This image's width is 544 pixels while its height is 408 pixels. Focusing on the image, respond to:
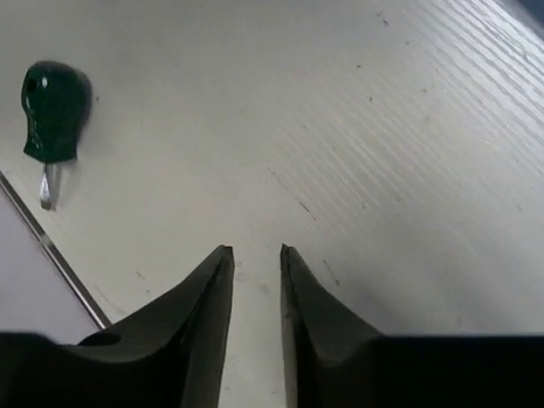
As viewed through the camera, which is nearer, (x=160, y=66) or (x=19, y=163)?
(x=160, y=66)

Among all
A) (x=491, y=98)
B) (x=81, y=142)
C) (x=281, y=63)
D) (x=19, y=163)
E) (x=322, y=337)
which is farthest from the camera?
(x=19, y=163)

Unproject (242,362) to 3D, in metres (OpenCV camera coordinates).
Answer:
(-0.017, 0.092, 0.264)

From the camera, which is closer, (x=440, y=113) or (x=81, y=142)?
(x=440, y=113)

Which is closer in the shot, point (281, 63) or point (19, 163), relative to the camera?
point (281, 63)

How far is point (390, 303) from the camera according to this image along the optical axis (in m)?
0.225

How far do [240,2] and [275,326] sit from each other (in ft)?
0.572

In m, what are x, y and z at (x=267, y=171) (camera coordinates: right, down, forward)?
(-0.002, -0.017, 0.244)

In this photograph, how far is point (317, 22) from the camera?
0.734 feet

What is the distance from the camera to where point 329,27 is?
0.222m

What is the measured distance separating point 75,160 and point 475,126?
239mm

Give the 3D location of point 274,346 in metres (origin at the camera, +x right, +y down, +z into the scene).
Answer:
(0.001, 0.079, 0.254)

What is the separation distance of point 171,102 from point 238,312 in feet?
0.415

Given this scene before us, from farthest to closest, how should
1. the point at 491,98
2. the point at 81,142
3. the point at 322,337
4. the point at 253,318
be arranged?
the point at 81,142 → the point at 253,318 → the point at 491,98 → the point at 322,337

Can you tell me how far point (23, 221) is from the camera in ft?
1.066

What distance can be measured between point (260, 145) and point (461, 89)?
0.333 feet

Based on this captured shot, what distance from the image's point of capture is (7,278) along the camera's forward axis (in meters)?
0.338

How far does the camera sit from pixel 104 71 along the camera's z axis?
28.0 centimetres

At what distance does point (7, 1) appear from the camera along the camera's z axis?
307 millimetres

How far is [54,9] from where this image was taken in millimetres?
291

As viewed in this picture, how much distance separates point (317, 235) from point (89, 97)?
0.556 feet

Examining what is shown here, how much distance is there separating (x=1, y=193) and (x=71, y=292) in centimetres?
9.2

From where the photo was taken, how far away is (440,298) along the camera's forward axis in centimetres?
21.5
